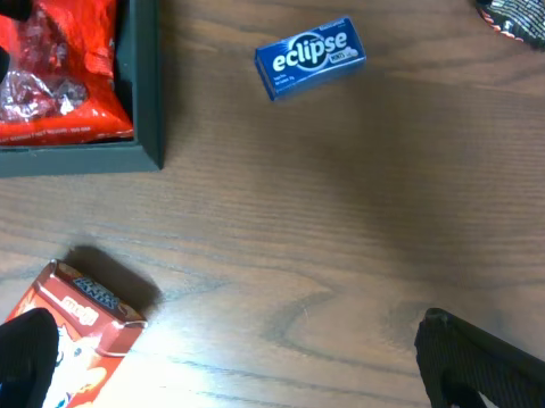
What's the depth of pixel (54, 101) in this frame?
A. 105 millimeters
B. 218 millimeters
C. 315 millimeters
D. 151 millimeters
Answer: B.
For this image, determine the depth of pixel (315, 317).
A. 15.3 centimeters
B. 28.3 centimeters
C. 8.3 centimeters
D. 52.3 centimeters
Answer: B.
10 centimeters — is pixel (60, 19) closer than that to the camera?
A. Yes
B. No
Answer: B.
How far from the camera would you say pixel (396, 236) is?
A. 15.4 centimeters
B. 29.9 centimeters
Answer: B.
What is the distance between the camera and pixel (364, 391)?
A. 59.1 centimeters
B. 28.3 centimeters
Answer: B.
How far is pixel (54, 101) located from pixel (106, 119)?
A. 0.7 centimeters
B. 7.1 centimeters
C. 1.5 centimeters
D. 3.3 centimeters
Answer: D.
